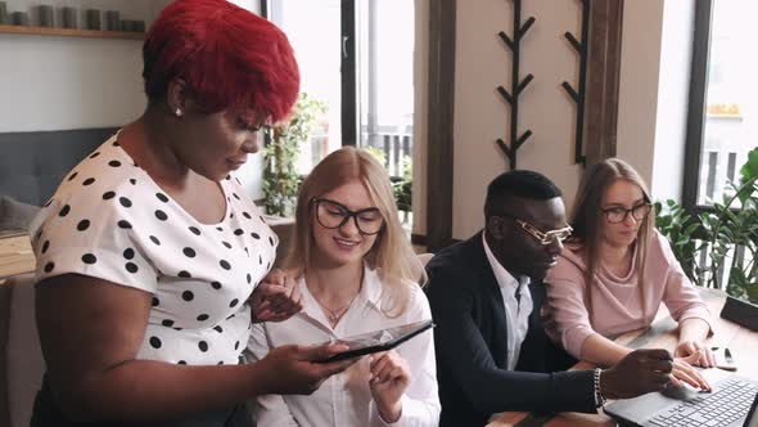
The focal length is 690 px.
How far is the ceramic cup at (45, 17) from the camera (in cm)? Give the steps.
Edge pixels: (45, 4), (45, 27)
Actual span: about 14.2 cm
Span in the image = 27 - 4 = 23 px
Distance = focal length * actual span / span in the image = 690 * 14.2 / 23 = 426.0 cm
